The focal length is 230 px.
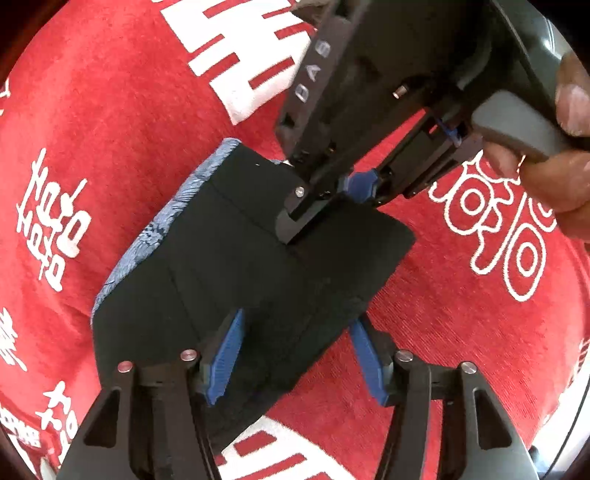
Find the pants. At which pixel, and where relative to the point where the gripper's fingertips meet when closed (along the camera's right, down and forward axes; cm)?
[236,266], offset (-3.9, -2.6, 1.2)

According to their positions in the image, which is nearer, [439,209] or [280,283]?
[280,283]

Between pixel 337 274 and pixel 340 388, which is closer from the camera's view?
pixel 337 274

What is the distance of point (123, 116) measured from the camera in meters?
0.156

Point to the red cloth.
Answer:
(111, 129)

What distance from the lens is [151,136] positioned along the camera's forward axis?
186mm

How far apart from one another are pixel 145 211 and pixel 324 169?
0.244 m

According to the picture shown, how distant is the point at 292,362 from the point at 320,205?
80 millimetres

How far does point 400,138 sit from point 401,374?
25.1 centimetres

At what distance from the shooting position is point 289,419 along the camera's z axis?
0.135 m

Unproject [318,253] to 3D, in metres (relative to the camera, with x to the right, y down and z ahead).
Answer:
(0.011, 0.001, 0.122)

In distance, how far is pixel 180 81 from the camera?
0.563ft

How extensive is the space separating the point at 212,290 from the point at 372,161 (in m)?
0.199

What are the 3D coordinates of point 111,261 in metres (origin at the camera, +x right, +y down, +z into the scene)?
(-0.247, 0.013, 0.228)

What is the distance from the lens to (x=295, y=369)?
10.7 centimetres

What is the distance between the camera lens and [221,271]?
0.145 m

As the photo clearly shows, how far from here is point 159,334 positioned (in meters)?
0.138

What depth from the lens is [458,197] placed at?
0.168 metres

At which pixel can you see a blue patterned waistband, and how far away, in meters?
(173, 206), 0.175 meters
